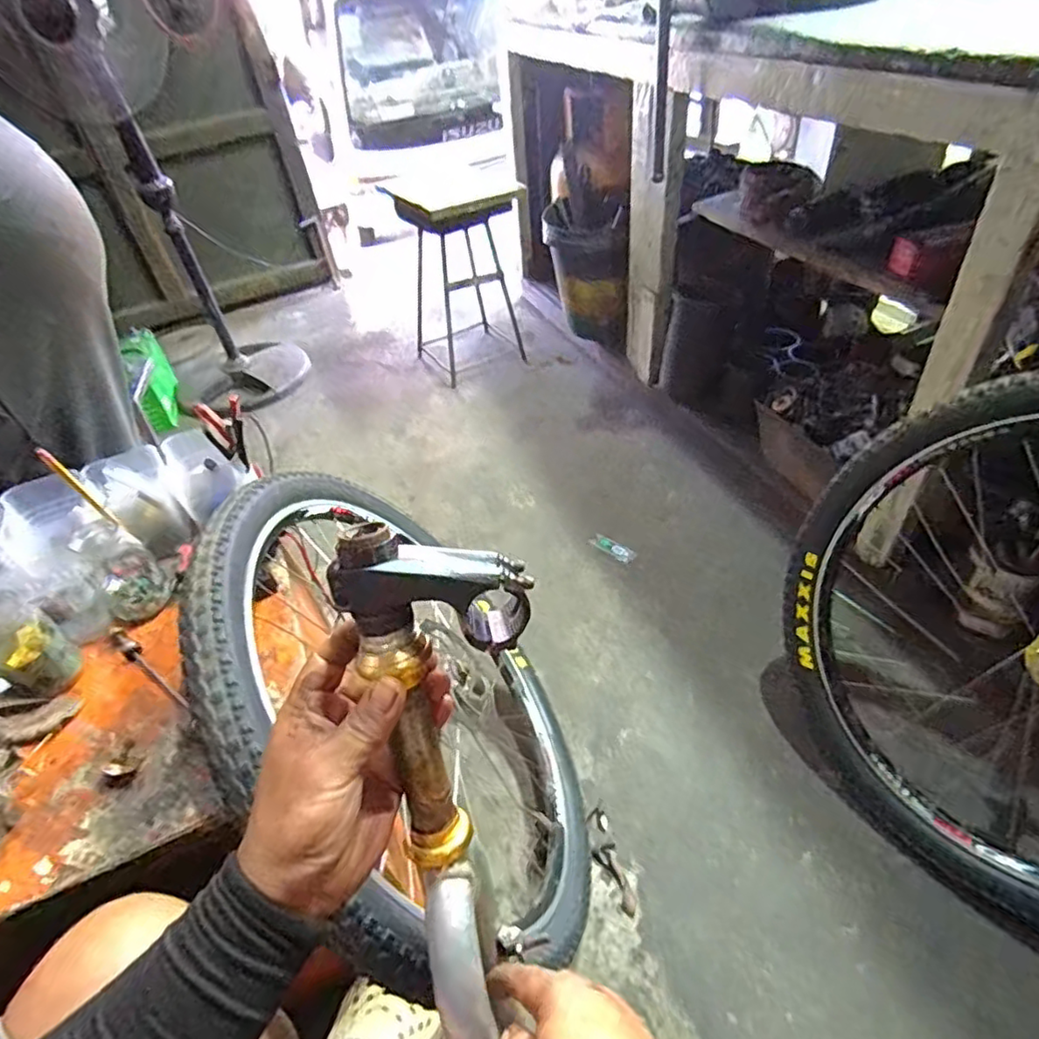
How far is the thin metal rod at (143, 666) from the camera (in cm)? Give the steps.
Edge pixels: (111, 631), (189, 708)
Actual size ≈ 11.1 cm
Size in the image = √((189 - 111)² + (708 - 631)²) = 110 px
Focal length ≈ 640 px
Distance = focal length × actual size / size in the image = 640 × 11.1 / 110 = 64.6 cm
